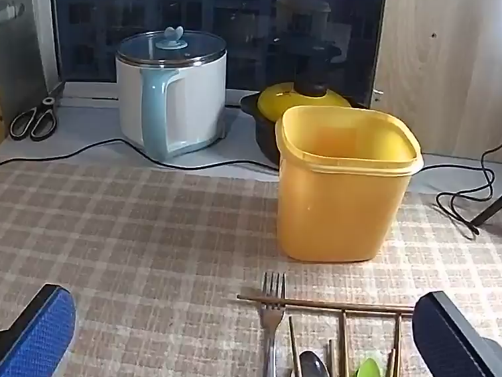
toward the white pot seen at column 171, row 95, the camera-relative depth direction for the metal fork seen at column 272, row 354: farther
Horizontal move in the image needed to bring the white pot seen at column 171, row 95 to the yellow plastic tub seen at column 340, row 184: right.
The side of the image the metal fork seen at column 272, row 354 must move toward to reach the white pot seen at column 171, row 95 is the left.
toward the white pot seen at column 171, row 95, the camera-relative depth direction for the yellow plastic tub seen at column 340, row 184: farther
The answer for where the metal fork seen at column 272, row 354 is vertically in the image relative to the yellow plastic tub seen at column 340, row 184 is down.
Vertical direction in the photo, the metal fork seen at column 272, row 354 to the white pot seen at column 171, row 95: up.
